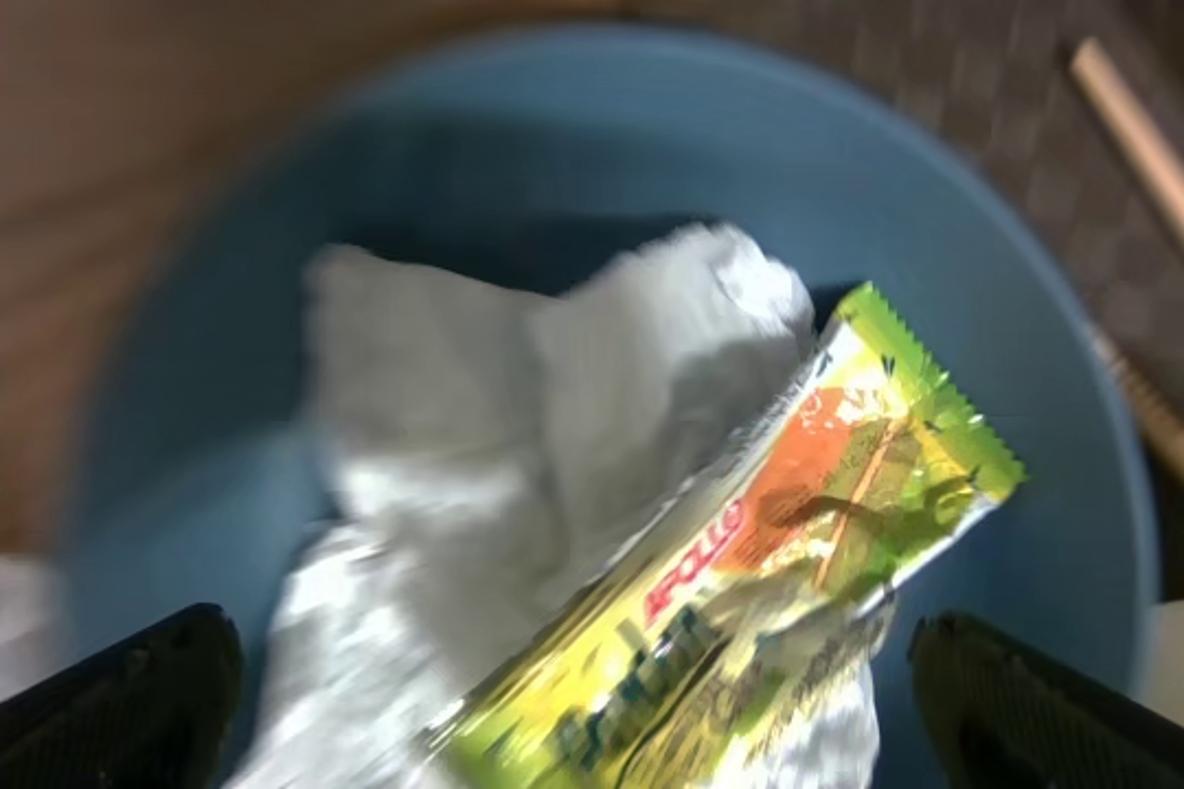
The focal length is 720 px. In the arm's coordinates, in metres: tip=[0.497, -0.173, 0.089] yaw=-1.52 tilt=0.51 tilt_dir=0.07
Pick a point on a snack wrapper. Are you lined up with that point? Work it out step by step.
Snack wrapper: pixel (654, 693)
Spot straight below the gripper: (573, 581)
Offset right in the image ≈ 0.017 m
Offset up in the image ≈ -0.022 m
Image right, in the arm's axes = (cos(yaw), sin(yaw)) = (cos(-1.52), sin(-1.52)) = (0.051, -0.999)
Image up, in the arm's axes = (-sin(yaw), cos(yaw)) = (0.999, 0.051)
Move = offset right × image right + offset up × image up = 0.017 × (0.051, -0.999) + (-0.022) × (0.999, 0.051) = (-0.021, -0.018) m
New position = tip + move = (0.497, -0.173) + (-0.021, -0.018) = (0.476, -0.191) m
Length of the move = √((-0.021)² + (-0.018)²) = 0.028 m
Lined up (within 0.02 m)? 0.028 ≥ 0.02, so no
